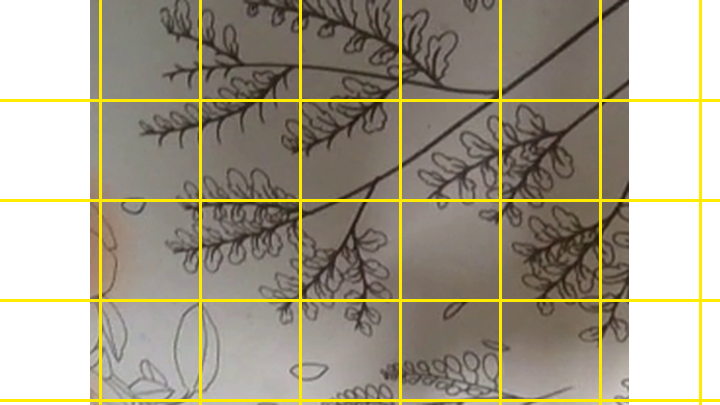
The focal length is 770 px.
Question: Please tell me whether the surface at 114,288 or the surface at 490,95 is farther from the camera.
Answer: the surface at 114,288

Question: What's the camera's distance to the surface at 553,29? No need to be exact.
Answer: 0.08 m

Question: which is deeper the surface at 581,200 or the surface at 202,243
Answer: the surface at 202,243

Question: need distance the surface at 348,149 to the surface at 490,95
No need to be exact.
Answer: 0.02 m

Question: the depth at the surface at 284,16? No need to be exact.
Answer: 0.10 m

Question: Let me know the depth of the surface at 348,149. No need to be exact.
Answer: 0.10 m

